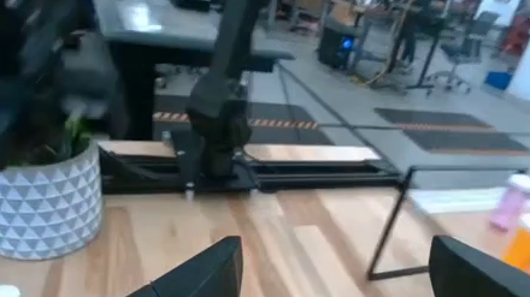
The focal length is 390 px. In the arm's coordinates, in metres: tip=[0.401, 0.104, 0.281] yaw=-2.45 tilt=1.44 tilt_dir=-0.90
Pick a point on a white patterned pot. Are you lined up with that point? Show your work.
White patterned pot: at (37, 208)
Spot straight below the gripper: below the picture
Gap right in the picture ≈ -0.271 m
Gap up in the picture ≈ 0.266 m
Picture right, in the arm's axes = (cos(yaw), sin(yaw)) = (cos(-2.45), sin(-2.45)) = (-0.770, -0.638)
Picture up, in the arm's axes = (-sin(yaw), cos(yaw)) = (0.638, -0.770)
Move = gap right × picture right + gap up × picture up = -0.271 × (-0.770, -0.638) + 0.266 × (0.638, -0.770) = (0.378, -0.032) m
Target = tip + move = (0.401, 0.104) + (0.378, -0.032) = (0.779, 0.072) m
Distance to move = √(0.378² + (-0.032)²) = 0.379 m
Lined up (within 0.02 m)? 0.379 ≥ 0.02, so no
